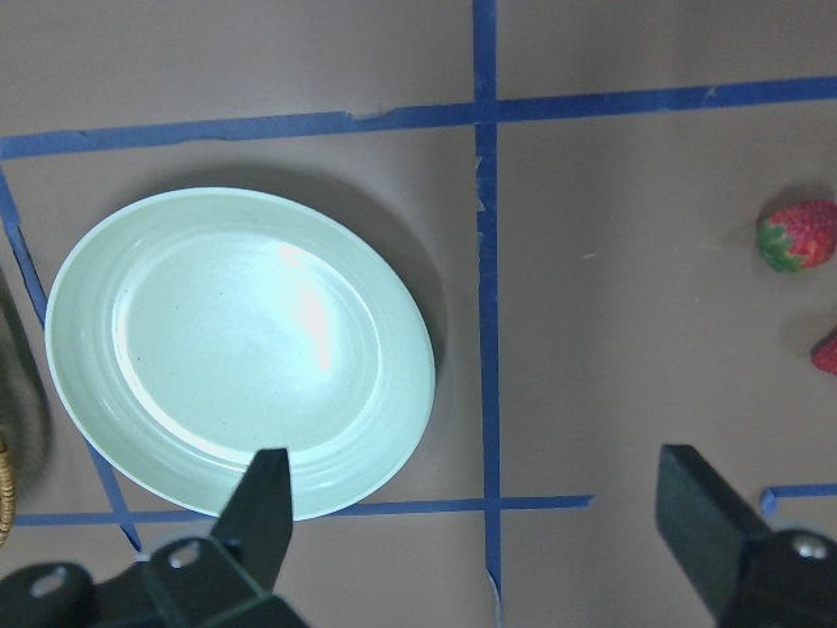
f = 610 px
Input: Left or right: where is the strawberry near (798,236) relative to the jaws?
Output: right
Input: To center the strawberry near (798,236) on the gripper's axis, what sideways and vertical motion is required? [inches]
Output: right by 6.0 and up by 1.9
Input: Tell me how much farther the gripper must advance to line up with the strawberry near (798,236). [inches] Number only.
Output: 5.1
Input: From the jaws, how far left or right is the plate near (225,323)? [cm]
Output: left by 12.1
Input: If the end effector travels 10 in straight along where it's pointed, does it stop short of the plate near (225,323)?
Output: no
